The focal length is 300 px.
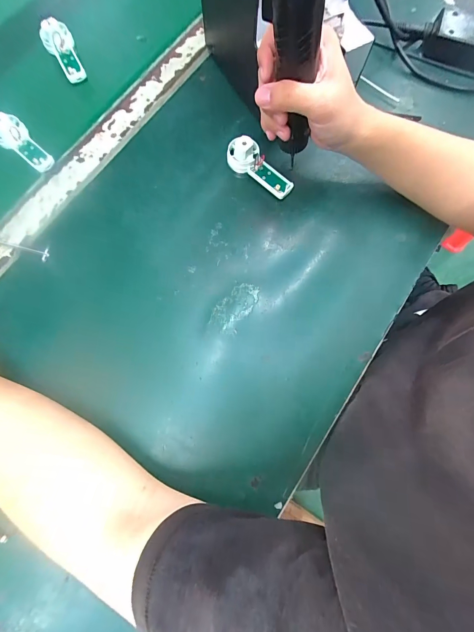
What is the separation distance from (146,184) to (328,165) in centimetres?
23.1

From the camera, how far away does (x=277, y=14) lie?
0.219m

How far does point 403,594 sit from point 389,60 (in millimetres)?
589

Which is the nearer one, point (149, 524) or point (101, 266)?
point (149, 524)

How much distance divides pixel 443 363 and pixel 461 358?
16 mm

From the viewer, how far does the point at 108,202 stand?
0.373 meters

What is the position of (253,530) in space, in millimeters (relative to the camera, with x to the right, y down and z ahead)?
(10, 138, 194)

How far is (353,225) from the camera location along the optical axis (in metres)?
0.374

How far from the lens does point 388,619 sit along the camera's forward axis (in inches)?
4.76

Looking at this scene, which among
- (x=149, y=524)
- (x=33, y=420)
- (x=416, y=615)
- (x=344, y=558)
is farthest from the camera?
(x=33, y=420)

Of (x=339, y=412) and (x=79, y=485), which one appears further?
(x=339, y=412)

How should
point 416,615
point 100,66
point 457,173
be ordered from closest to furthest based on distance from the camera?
1. point 416,615
2. point 457,173
3. point 100,66

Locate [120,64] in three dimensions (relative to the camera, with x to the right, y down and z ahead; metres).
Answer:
(-0.271, -0.585, 0.701)

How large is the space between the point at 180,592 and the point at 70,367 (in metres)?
0.230

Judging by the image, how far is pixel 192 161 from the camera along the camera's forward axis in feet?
1.253

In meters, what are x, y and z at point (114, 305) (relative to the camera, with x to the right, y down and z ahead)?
(-0.138, -0.012, 0.339)

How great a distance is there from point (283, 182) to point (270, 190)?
19 millimetres

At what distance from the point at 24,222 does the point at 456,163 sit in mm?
489

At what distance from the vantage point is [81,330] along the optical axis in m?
0.330

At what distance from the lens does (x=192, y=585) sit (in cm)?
16.9

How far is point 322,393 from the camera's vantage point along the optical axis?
32.2 cm

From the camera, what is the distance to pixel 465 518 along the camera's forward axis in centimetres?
15.1
